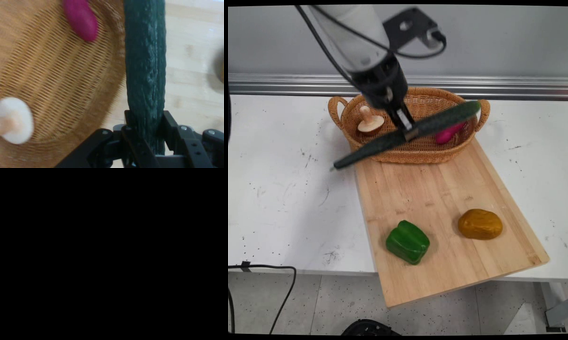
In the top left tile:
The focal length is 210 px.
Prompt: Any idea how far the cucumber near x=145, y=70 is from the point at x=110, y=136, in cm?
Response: 5.1

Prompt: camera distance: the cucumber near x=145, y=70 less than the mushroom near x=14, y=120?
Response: yes

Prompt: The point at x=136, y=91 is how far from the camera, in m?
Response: 0.152

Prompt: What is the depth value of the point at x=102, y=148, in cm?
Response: 12.4

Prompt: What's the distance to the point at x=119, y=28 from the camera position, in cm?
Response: 37.6

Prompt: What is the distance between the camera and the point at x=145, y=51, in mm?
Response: 144

